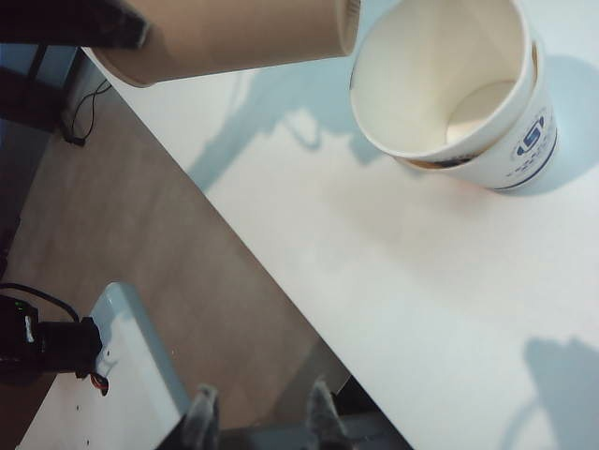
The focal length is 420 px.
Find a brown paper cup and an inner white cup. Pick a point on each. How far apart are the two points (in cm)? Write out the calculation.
Brown paper cup: pixel (197, 37), depth ≈ 15.4 cm
Inner white cup: pixel (444, 74), depth ≈ 20.7 cm
Offset in the image plane ≈ 10.6 cm
Depth offset = 20.7 − 15.4 = 5.3 cm
Total distance = √(offset in the image plane² + depth offset²) = √(10.6² + 5.3²) = 11.9 cm
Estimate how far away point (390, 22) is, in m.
0.18
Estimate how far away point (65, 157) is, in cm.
272.3
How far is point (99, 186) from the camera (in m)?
2.33
